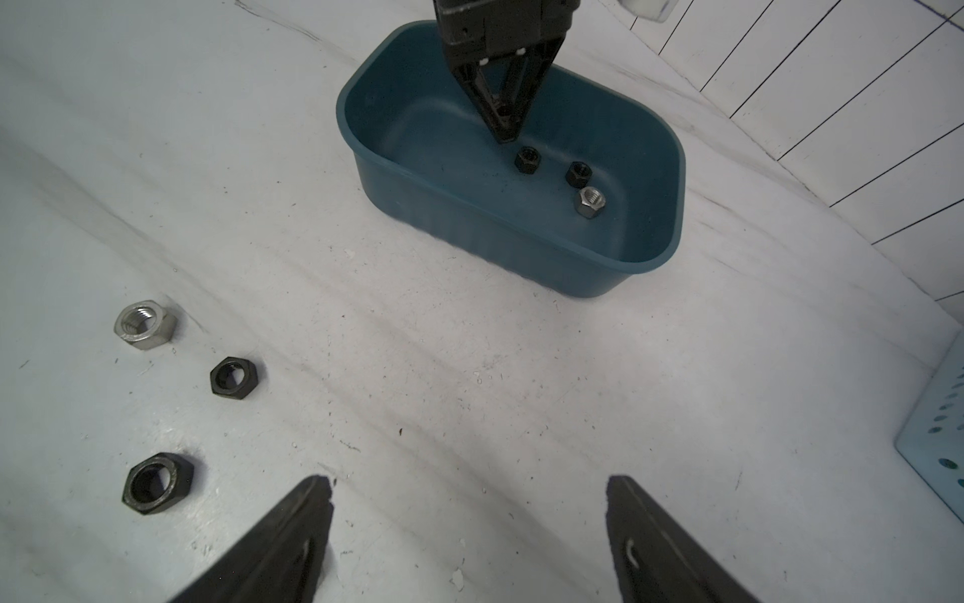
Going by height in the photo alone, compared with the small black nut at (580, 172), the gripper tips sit lower.
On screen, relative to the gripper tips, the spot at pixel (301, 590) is lower.
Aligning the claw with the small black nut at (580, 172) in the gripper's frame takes 10.4 centimeters to the right and 4.7 centimeters up.
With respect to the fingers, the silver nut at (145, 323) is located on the left.
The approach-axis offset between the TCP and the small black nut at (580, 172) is 27.8 centimeters.
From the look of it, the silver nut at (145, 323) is 20.6 centimeters from the camera.
